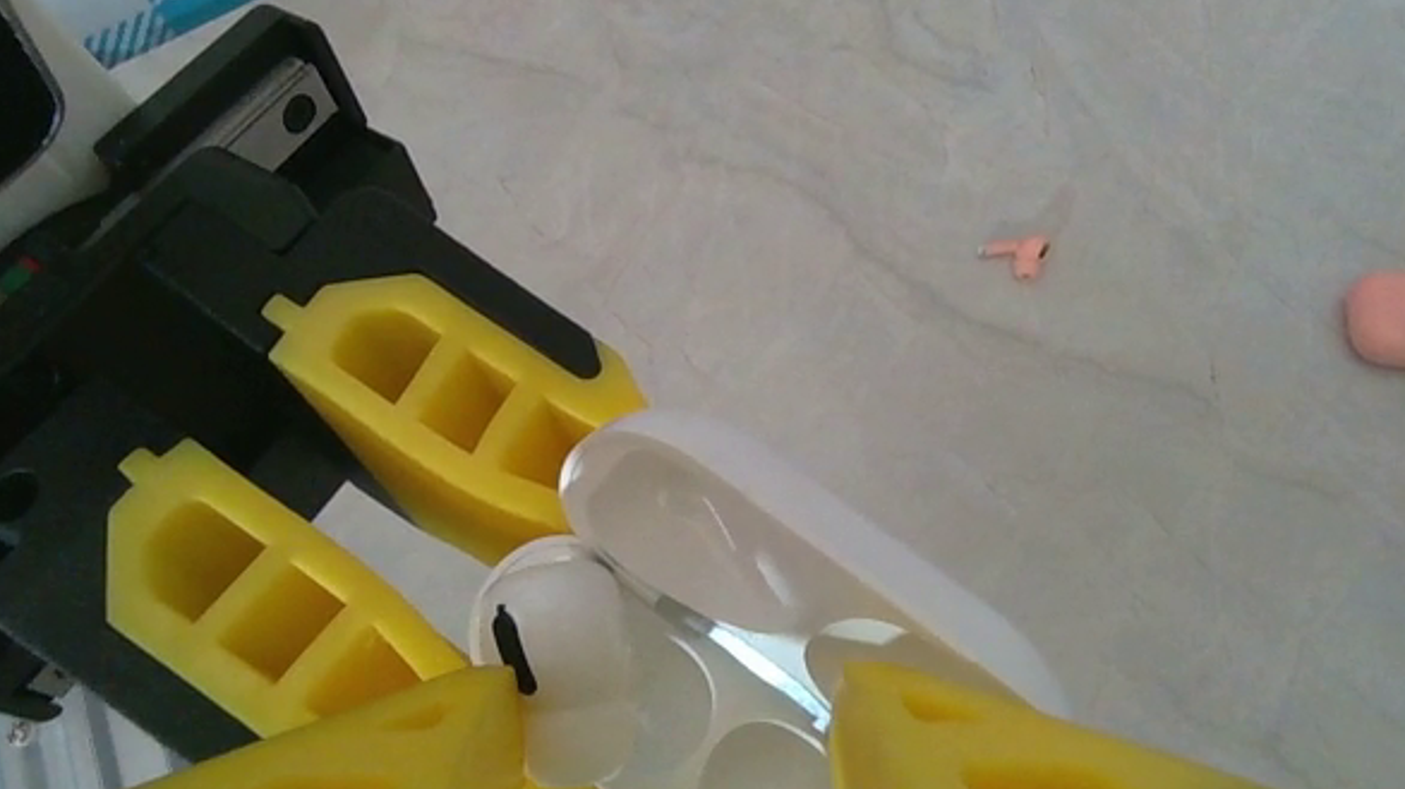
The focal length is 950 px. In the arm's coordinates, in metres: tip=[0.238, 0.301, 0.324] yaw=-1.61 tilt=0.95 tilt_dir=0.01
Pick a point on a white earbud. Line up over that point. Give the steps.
White earbud: pixel (564, 651)
Where the gripper would land: (680, 722)
Offset right in the picture ≈ -0.010 m
Offset up in the picture ≈ 0.006 m
Picture right, in the arm's axes = (cos(yaw), sin(yaw)) = (cos(-1.61), sin(-1.61)) = (-0.039, -0.999)
Picture up, in the arm's axes = (-sin(yaw), cos(yaw)) = (0.999, -0.039)
Move = offset right * picture right + offset up * picture up = -0.010 * (-0.039, -0.999) + 0.006 * (0.999, -0.039) = (0.006, 0.010) m
Goal = tip + move = (0.238, 0.301) + (0.006, 0.010) = (0.244, 0.311) m
Distance to move = sqrt(0.006^2 + 0.010^2) = 0.012 m
Already lined up (within 0.02 m)? 0.012 < 0.02, so yes
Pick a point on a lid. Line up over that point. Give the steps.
Lid: pixel (768, 535)
Where the gripper would land: (680, 722)
Offset right in the picture ≈ 0.009 m
Offset up in the picture ≈ 0.015 m
Picture right, in the arm's axes = (cos(yaw), sin(yaw)) = (cos(-1.61), sin(-1.61)) = (-0.039, -0.999)
Picture up, in the arm's axes = (-sin(yaw), cos(yaw)) = (0.999, -0.039)
Move = offset right * picture right + offset up * picture up = 0.009 * (-0.039, -0.999) + 0.015 * (0.999, -0.039) = (0.015, -0.010) m
Goal = tip + move = (0.238, 0.301) + (0.015, -0.010) = (0.253, 0.291) m
Distance to move = sqrt(0.015^2 + (-0.010)^2) = 0.018 m
Already lined up (within 0.02 m)? 0.018 < 0.02, so yes
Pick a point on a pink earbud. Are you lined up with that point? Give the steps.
Pink earbud: pixel (1012, 250)
Where the gripper would land: (680, 722)
Offset right in the picture ≈ 0.144 m
Offset up in the picture ≈ 0.247 m
Picture right, in the arm's axes = (cos(yaw), sin(yaw)) = (cos(-1.61), sin(-1.61)) = (-0.039, -0.999)
Picture up, in the arm's axes = (-sin(yaw), cos(yaw)) = (0.999, -0.039)
Move = offset right * picture right + offset up * picture up = 0.144 * (-0.039, -0.999) + 0.247 * (0.999, -0.039) = (0.241, -0.153) m
Goal = tip + move = (0.238, 0.301) + (0.241, -0.153) = (0.479, 0.148) m
Distance to move = sqrt(0.241^2 + (-0.153)^2) = 0.285 m
Lined up (within 0.02 m)? 0.285 >= 0.02, so no
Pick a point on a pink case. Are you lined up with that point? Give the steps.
Pink case: pixel (1391, 320)
Where the gripper would land: (680, 722)
Offset right in the picture ≈ 0.292 m
Offset up in the picture ≈ 0.189 m
Picture right, in the arm's axes = (cos(yaw), sin(yaw)) = (cos(-1.61), sin(-1.61)) = (-0.039, -0.999)
Picture up, in the arm's axes = (-sin(yaw), cos(yaw)) = (0.999, -0.039)
Move = offset right * picture right + offset up * picture up = 0.292 * (-0.039, -0.999) + 0.189 * (0.999, -0.039) = (0.177, -0.299) m
Goal = tip + move = (0.238, 0.301) + (0.177, -0.299) = (0.415, 0.002) m
Distance to move = sqrt(0.177^2 + (-0.299)^2) = 0.347 m
Lined up (within 0.02 m)? 0.347 >= 0.02, so no
